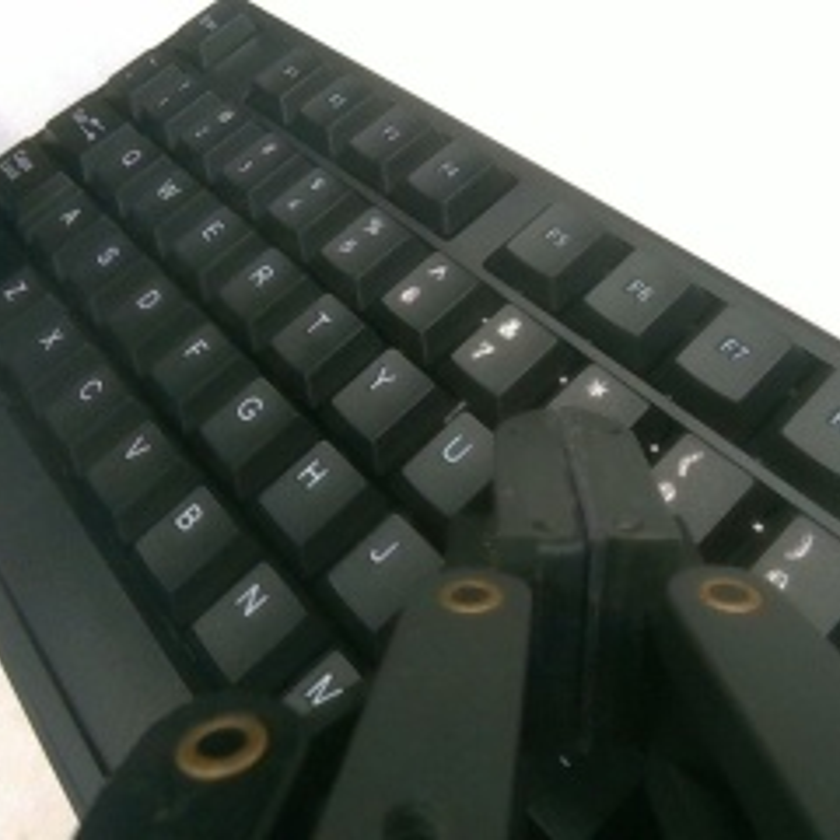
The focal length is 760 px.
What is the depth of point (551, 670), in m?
0.075
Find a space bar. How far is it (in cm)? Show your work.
Location: (110, 670)
Edge pixels: (15, 601), (98, 556)
Span in pixels = sqrt((98 - 15)**2 + (601 - 556)**2) = 94 px
Physical span ~ 1.5 cm
Distance = focal length * physical span / span in pixels = 760 * 1.5 / 94 = 12.1 cm
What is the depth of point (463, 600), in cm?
6.9
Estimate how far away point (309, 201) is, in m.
0.151
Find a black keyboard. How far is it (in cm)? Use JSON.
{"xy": [194, 411], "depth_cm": 13.4}
